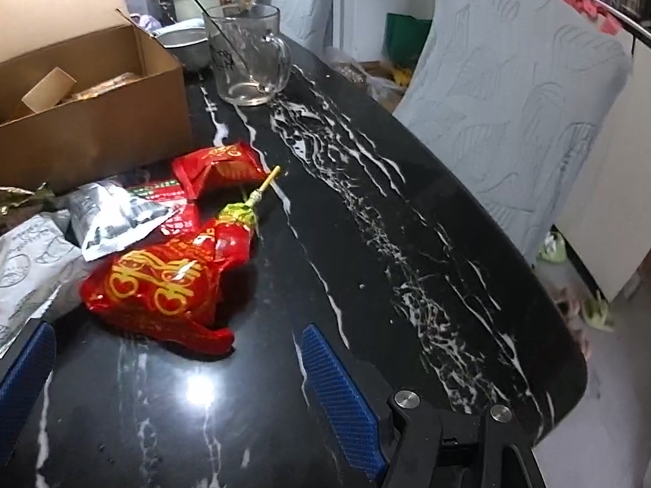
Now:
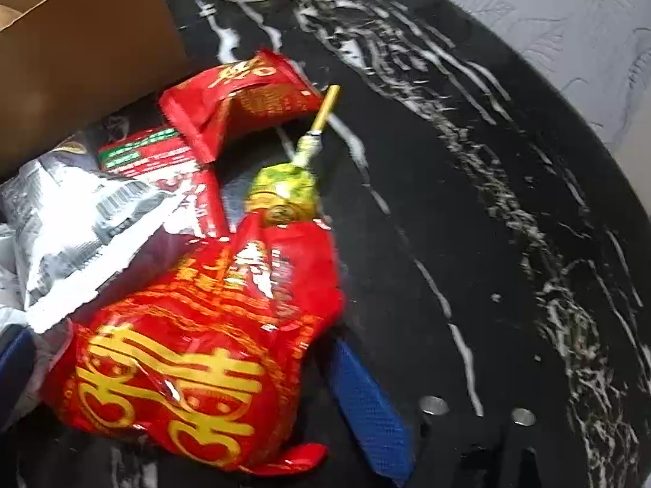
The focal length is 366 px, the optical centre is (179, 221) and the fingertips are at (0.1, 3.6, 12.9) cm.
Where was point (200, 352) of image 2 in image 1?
[176, 262]
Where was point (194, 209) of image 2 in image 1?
[183, 222]
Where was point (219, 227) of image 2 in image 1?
[196, 229]
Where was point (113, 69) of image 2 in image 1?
[146, 137]
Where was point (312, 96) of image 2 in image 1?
[262, 172]
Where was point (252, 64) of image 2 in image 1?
[228, 148]
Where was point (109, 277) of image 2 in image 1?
[133, 242]
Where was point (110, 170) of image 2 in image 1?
[134, 199]
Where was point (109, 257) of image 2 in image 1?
[134, 233]
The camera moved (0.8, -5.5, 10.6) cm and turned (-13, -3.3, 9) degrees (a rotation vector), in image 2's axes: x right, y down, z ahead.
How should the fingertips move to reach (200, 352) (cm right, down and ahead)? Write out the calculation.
Same point in image 1: (176, 262)
Lens distortion: small
With the camera's turn undone = (176, 262) rotated by (13, 3.3, -9) degrees = (197, 177)
Parallax in y = 177 - 352 = -175 px
Pixels from centre = 177 - 221 = -44 px
Depth = (focal length * move down - pixels from centre * move ahead) / parallax = (366 * (-5.5) - (-44) * 10.6) / (-175) = (-2013 - (-466.4)) / (-175) = -1546.6 / (-175) = 8.8 cm
Right of the camera ≈ 0.5 cm
Down from the camera ≈ 3.3 cm
Offset = (right, down, depth) - fingertips = (0.5, 3.3, 8.8) - (0.1, 3.6, 12.9) = (0.4, -0.3, -4.1) cm
Between the fingers? maybe
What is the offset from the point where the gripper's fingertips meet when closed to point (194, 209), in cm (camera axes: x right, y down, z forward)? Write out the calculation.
Same point in image 1: (183, 222)
Lens distortion: small
With the camera's turn undone = (183, 222) rotated by (13, 3.3, -9) degrees = (198, 135)
Parallax in y = 135 - 209 = -74 px
Pixels from centre = 135 - 221 = -86 px
Depth = (focal length * move down - pixels from centre * move ahead) / parallax = (366 * (-5.5) - (-86) * 10.6) / (-74) = (-2013 - (-911.6)) / (-74) = -1101.4 / (-74) = 14.9 cm
Right of the camera = (x - centre x) * depth / focal length = (194 - 179) * 14.9 / 366 = 0.6 cm
Down from the camera = (y - centre y) * depth / focal length = (209 - 221) * 14.9 / 366 = -0.5 cm
Offset = (right, down, depth) - fingertips = (0.6, -0.5, 14.9) - (0.1, 3.6, 12.9) = (0.5, -4.1, 2.0) cm
Between the fingers? no
